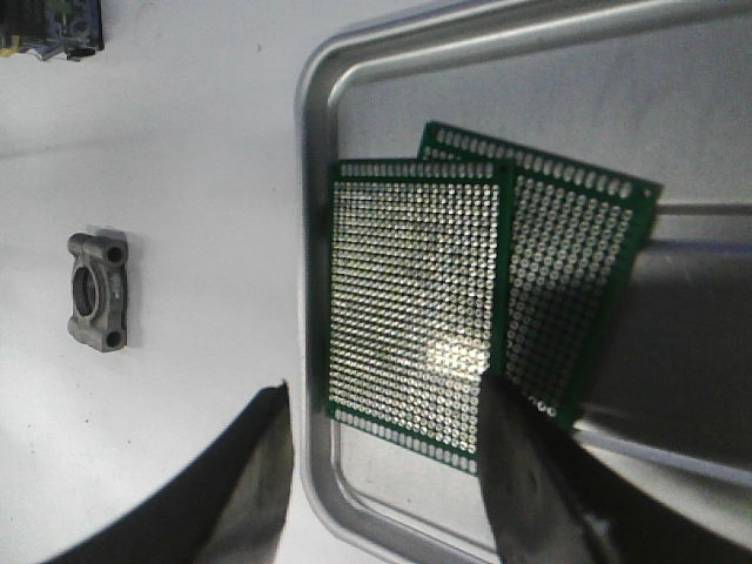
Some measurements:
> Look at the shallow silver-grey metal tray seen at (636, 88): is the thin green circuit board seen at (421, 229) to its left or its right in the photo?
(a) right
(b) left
b
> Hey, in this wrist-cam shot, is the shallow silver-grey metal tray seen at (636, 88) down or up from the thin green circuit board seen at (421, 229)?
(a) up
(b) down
a
